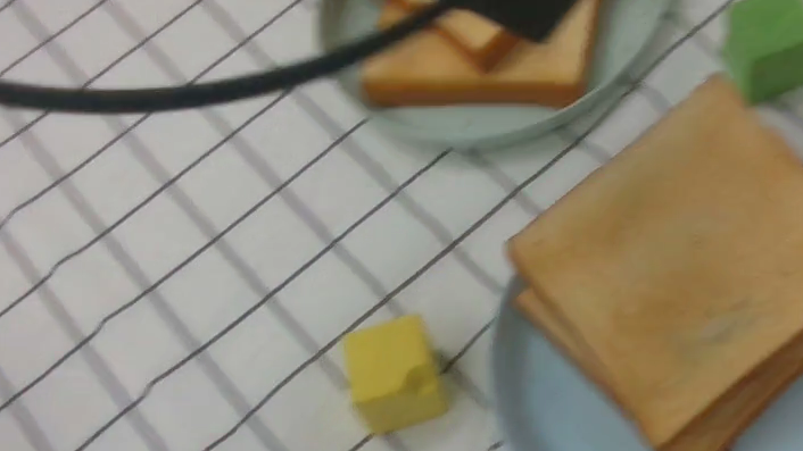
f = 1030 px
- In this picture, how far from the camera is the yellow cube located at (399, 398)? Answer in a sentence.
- From the viewpoint of this photo, the yellow cube located at (399, 398) is 44.1 cm away.
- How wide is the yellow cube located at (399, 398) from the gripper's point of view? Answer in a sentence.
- To grasp the yellow cube located at (399, 398), the gripper must open about 3.7 cm.
